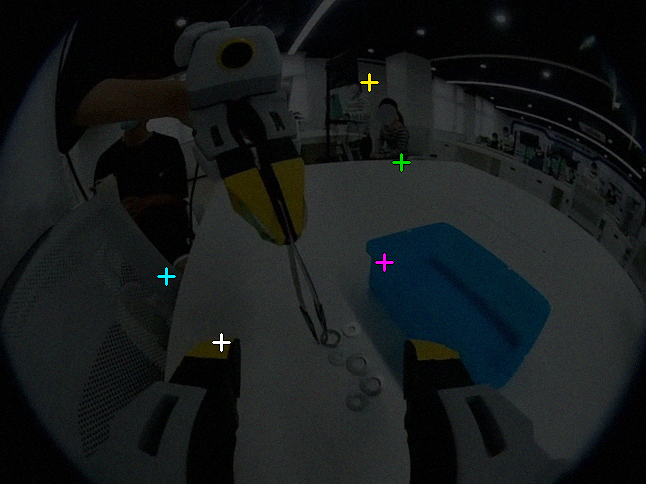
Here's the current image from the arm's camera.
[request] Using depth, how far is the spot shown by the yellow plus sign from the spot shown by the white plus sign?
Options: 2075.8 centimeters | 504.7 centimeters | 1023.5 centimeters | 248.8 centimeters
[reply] 504.7 centimeters
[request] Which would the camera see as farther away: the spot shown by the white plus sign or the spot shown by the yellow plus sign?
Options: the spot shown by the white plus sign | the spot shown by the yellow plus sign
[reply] the spot shown by the yellow plus sign
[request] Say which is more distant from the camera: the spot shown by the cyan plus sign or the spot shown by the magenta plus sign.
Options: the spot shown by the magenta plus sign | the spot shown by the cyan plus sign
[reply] the spot shown by the cyan plus sign
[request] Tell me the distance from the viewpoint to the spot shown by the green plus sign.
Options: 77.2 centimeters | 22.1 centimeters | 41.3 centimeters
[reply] 77.2 centimeters
